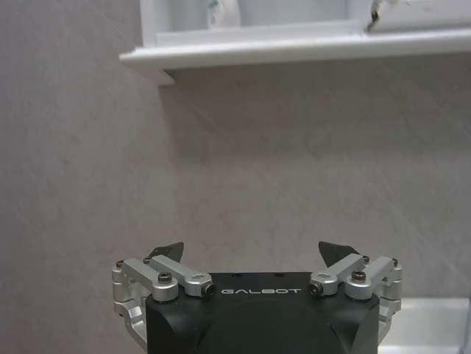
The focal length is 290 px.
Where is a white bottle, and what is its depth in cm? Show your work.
Location: (223, 11)
Edge pixels: (207, 14), (240, 14)
Size in the image = 240 - 207 = 33 px
Actual size: about 4.3 cm
Distance from the camera = focal length * actual size / size in the image = 290 * 4.3 / 33 = 37.8 cm
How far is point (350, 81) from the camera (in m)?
0.45
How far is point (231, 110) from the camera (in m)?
0.47
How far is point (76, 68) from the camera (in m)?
0.48
